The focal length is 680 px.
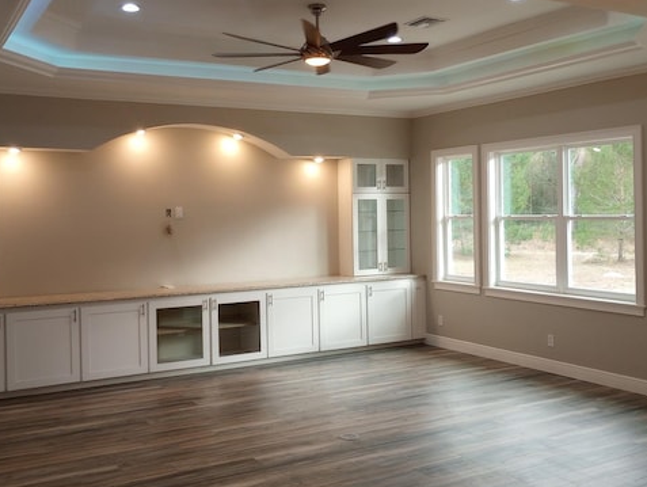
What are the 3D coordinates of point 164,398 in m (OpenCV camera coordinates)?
(-1.39, 1.35, 5.96)

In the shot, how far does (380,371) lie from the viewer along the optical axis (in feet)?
22.7

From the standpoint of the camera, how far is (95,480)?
13.5 feet

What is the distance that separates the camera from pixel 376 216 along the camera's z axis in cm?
816

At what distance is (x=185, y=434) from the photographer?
4.97 meters

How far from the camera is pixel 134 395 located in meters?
6.06

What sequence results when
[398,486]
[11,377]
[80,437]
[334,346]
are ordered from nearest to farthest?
1. [398,486]
2. [80,437]
3. [11,377]
4. [334,346]

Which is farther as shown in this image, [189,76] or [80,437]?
[189,76]

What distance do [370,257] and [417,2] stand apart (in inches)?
143

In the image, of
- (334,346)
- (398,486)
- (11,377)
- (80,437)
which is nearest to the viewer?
(398,486)

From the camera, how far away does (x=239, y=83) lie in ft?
20.8

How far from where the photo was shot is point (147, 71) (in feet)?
19.6

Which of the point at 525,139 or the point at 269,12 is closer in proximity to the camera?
the point at 269,12

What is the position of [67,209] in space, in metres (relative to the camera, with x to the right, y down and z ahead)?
(-2.51, -0.33, 6.58)

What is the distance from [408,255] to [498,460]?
4.18 metres

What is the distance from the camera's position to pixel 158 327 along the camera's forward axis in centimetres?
658

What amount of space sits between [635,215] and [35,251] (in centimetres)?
543

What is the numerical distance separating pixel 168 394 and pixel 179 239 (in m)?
1.78

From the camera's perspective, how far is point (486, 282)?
7.43 m

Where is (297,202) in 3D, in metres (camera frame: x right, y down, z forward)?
(-0.30, -0.48, 7.98)

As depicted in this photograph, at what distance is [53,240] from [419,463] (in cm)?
411

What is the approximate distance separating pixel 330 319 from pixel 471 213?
76.7 inches

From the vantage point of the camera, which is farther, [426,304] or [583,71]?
[426,304]
